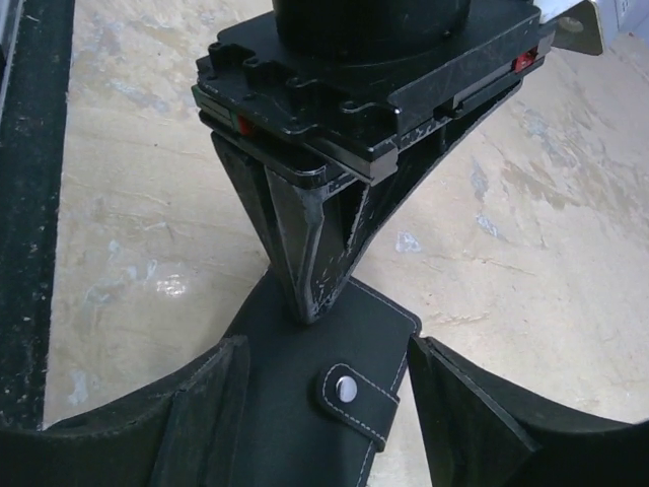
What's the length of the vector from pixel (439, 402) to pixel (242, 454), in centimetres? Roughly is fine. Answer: approximately 7 centimetres
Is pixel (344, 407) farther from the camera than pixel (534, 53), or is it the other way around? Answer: pixel (344, 407)
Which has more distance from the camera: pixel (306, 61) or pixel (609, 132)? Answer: pixel (609, 132)
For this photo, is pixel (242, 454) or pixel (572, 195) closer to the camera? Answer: pixel (242, 454)
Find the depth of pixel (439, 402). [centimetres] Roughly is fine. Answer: approximately 12 centimetres
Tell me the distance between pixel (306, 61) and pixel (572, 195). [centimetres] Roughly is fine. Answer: approximately 31 centimetres
